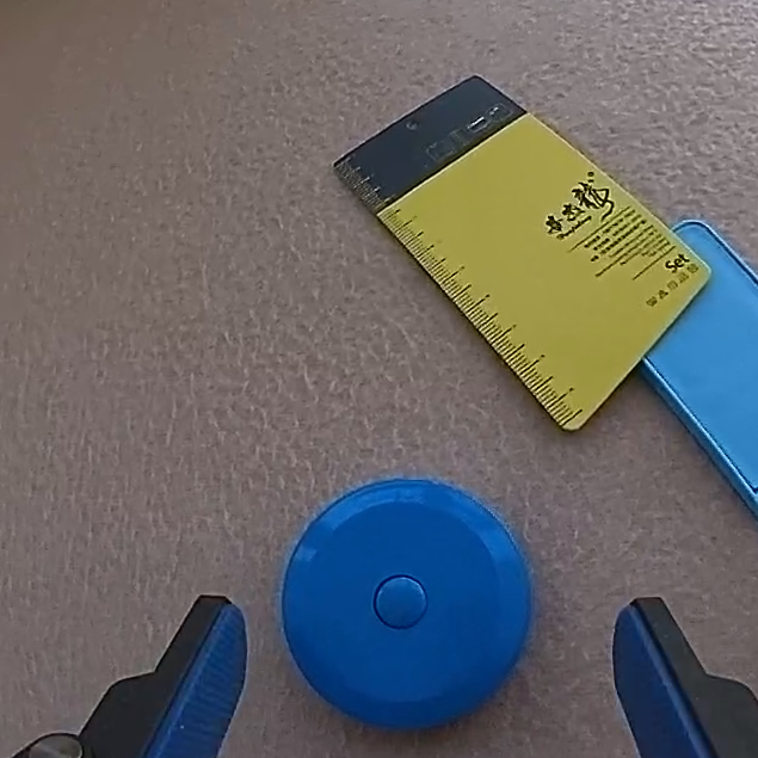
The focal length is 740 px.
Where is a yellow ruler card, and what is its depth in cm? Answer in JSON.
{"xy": [572, 278], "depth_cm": 16.3}
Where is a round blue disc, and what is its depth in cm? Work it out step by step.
Pixel: (406, 585)
Edge pixels: (406, 479), (406, 728)
Size in pixels = 728 - 479 = 249 px
True size ≈ 4.9 cm
Distance from the camera = focal length * true size / size in pixels = 740 * 4.9 / 249 = 14.6 cm
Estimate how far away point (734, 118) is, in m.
0.17
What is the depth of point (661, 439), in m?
0.15
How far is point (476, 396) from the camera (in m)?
0.16
